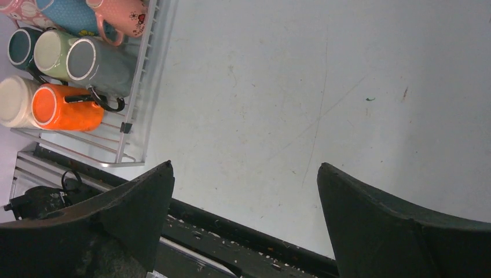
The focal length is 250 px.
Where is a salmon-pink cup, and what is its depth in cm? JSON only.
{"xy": [123, 13], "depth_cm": 42.3}
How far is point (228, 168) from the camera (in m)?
0.45
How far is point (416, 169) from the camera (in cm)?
34.8
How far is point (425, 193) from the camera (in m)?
0.34
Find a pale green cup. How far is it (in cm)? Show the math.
Location: (55, 40)
Opposite edges: (51, 76), (58, 30)
Size in the image = √((58 - 51)² + (76 - 30)²) = 47 px
Real size ≈ 8.2 cm
Distance from the camera = focal length · real size / size in the image = 250 · 8.2 / 47 = 43.6 cm
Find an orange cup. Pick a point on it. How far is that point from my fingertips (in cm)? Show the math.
Where the fingertips would meet: at (244, 167), depth ≈ 14.9 cm
Orange cup: at (60, 115), depth ≈ 43.3 cm
Forward = object depth - fingertip depth = 43.3 - 14.9 = 28.4 cm
Right of the fingertips ≈ -32.6 cm
Down from the fingertips ≈ -5.8 cm
Distance = √(forward² + right² + down²) = √(28.4² + (-32.6)² + (-5.8)²) = 43.6 cm
